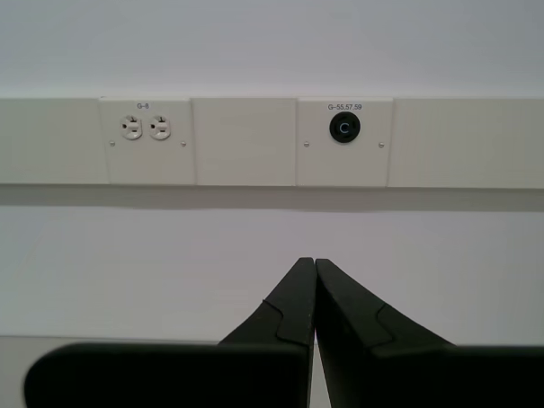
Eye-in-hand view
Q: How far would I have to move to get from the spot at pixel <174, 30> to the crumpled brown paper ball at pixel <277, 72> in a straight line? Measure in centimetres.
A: Not visible
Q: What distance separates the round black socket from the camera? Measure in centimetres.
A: 45
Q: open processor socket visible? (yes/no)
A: No
